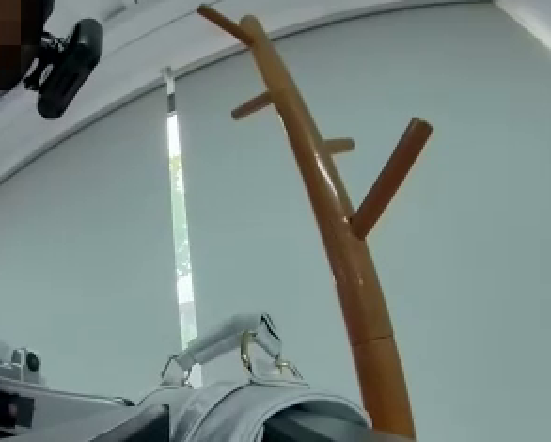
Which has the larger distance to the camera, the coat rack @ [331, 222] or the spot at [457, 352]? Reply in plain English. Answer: The spot at [457, 352] is deeper.
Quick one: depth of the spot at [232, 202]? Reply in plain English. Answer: 862mm or so.
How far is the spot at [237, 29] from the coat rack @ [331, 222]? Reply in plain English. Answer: About 328mm.
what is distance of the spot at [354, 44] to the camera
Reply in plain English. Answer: Around 1142mm.
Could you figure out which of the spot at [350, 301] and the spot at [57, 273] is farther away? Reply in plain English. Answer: Farther: the spot at [57, 273]
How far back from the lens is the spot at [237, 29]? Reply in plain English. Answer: 378mm from the camera.
